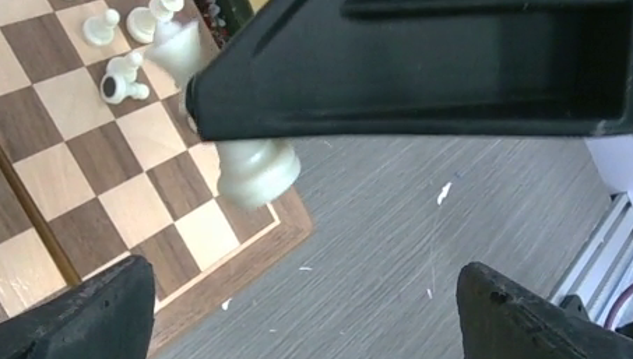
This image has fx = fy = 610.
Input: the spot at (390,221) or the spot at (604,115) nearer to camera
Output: spot at (604,115)
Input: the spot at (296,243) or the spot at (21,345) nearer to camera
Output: spot at (21,345)
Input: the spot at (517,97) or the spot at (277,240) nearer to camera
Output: spot at (517,97)
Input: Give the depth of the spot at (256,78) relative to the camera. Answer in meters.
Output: 0.11
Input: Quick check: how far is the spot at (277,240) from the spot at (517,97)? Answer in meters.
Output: 0.26
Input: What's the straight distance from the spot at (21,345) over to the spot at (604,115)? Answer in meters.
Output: 0.10
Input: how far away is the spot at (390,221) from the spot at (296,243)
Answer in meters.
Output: 0.12
